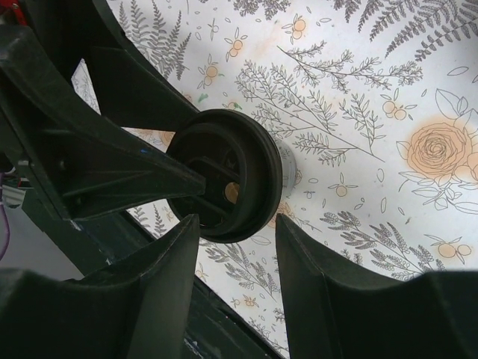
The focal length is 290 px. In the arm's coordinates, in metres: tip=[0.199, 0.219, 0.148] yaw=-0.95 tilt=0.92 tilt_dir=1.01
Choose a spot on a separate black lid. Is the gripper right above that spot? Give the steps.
Separate black lid: at (222, 145)
Spot straight below the gripper: (259, 212)
Gap right in the image ~ -0.021 m
Gap up in the image ~ 0.040 m
Image right, in the arm's axes = (cos(yaw), sin(yaw)) = (cos(-0.95), sin(-0.95)) = (0.582, -0.813)
Image up, in the arm's axes = (-sin(yaw), cos(yaw)) = (0.813, 0.582)
Move = gap right * image right + gap up * image up = -0.021 * (0.582, -0.813) + 0.040 * (0.813, 0.582) = (0.020, 0.040) m
Goal = tip + move = (0.199, 0.219) + (0.020, 0.040) = (0.219, 0.259) m
Length of the move = sqrt(0.020**2 + 0.040**2) = 0.045 m
Lined up (within 0.02 m)? 0.045 >= 0.02, so no
